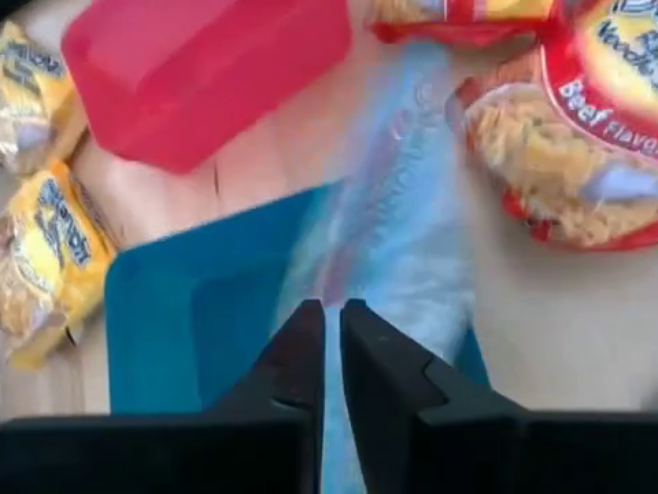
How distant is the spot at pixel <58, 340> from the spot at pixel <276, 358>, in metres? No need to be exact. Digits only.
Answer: 0.30
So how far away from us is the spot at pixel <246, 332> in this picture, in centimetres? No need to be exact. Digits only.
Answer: 28
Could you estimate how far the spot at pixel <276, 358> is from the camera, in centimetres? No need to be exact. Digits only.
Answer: 7
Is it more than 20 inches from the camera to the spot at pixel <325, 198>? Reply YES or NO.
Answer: NO.
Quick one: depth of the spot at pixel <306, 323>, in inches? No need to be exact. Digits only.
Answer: 4
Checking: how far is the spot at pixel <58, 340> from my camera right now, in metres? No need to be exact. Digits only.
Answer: 0.30
